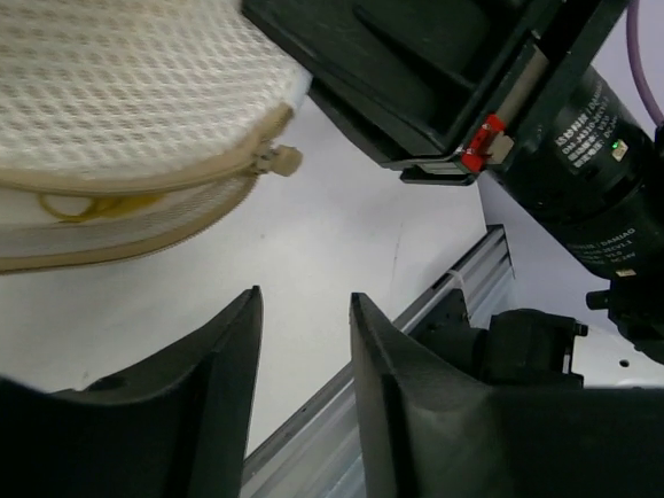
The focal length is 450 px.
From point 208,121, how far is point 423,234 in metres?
0.411

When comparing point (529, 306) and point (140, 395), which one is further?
point (529, 306)

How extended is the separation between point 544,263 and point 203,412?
0.690m

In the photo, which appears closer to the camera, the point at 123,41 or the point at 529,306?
the point at 123,41

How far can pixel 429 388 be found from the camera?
0.236ft

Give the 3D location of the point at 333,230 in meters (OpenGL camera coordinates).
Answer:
(0.001, 0.016, -0.390)

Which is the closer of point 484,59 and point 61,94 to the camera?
point 61,94

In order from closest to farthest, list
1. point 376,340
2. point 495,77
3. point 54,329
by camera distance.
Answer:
point 376,340 → point 495,77 → point 54,329

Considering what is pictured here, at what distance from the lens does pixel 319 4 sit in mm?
138

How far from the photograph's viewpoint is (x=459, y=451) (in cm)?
4.3

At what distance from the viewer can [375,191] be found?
442 millimetres

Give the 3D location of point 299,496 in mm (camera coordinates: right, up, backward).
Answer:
(-25, -191, -346)

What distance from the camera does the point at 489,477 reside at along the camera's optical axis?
36 mm

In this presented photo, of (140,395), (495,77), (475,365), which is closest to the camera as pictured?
(140,395)

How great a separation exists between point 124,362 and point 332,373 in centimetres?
18.3

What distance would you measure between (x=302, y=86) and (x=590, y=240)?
141 mm

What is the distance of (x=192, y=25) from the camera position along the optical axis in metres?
0.123

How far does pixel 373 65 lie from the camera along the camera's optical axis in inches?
5.73

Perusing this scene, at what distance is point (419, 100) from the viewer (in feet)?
0.492

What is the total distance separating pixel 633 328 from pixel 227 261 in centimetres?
23.6

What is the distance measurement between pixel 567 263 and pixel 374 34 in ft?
2.023

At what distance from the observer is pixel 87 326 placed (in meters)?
0.234

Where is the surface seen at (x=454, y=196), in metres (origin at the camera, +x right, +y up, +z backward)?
(0.157, 0.067, -0.578)
